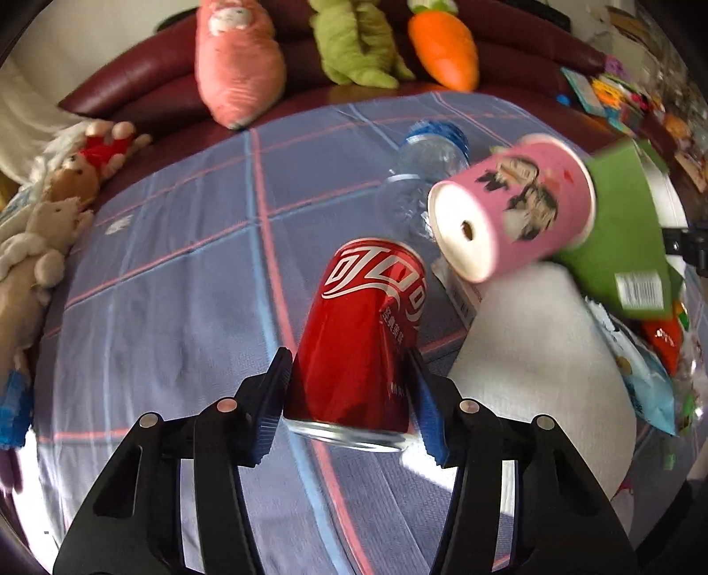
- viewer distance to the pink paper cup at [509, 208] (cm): 10.1
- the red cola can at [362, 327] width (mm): 44
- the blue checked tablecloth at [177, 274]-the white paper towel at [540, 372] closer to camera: white paper towel
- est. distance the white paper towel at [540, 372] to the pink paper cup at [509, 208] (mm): 81
